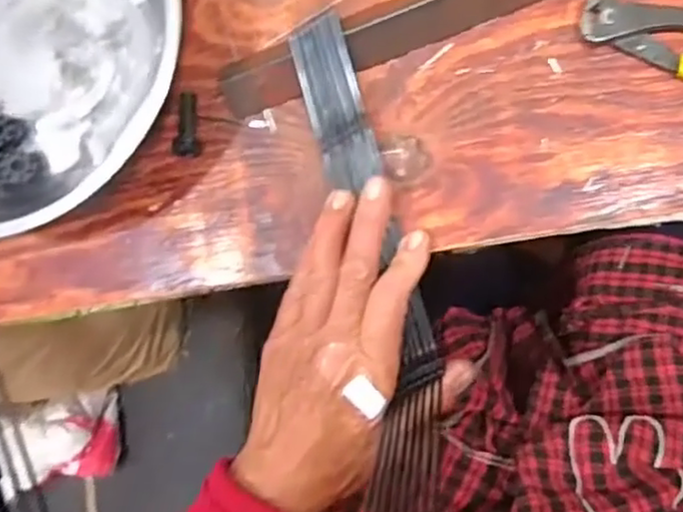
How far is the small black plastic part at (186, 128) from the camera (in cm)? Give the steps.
Edge pixels: (186, 91), (186, 157)
Real span ≈ 4.0 cm
Span in the image = 157 − 91 = 66 px
Focal length ≈ 660 px
Depth = focal length × real span ÷ span in the image = 660 × 4.0 ÷ 66 = 40.0 cm
